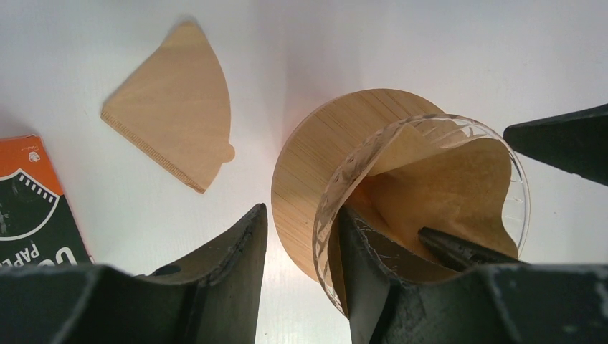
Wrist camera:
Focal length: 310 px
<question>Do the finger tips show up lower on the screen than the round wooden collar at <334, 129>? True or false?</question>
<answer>True.</answer>
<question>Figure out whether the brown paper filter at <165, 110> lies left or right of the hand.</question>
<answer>Left.</answer>
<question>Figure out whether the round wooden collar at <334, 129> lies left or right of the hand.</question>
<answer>Right.</answer>
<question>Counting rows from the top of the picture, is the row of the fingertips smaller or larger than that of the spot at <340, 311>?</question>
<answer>Smaller.</answer>
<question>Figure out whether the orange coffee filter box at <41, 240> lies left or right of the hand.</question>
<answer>Left.</answer>
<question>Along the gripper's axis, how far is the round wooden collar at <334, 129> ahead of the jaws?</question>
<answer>4.1 centimetres.</answer>
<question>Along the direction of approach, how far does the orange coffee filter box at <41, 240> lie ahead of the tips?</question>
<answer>3.2 centimetres.</answer>
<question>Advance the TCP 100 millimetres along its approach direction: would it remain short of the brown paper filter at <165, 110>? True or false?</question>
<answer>True.</answer>
